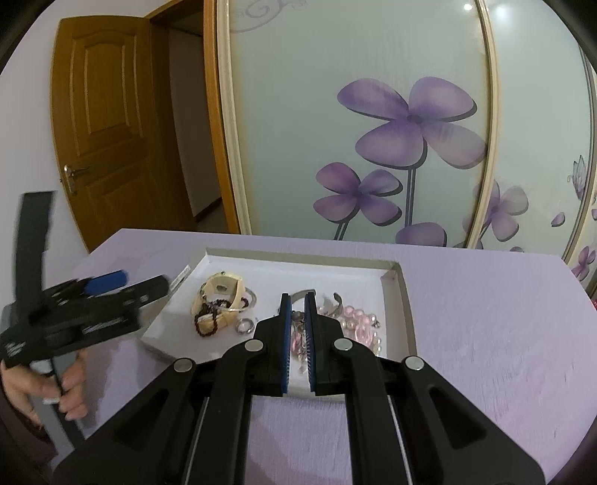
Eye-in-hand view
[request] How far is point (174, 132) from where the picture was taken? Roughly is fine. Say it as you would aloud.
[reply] one hundred fifty-two centimetres
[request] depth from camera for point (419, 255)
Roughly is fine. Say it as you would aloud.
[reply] thirty-four centimetres
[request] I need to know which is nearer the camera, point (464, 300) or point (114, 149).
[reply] point (464, 300)
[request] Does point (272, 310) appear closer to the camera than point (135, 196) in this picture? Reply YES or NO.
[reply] YES
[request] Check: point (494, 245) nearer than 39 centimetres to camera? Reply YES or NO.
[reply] NO
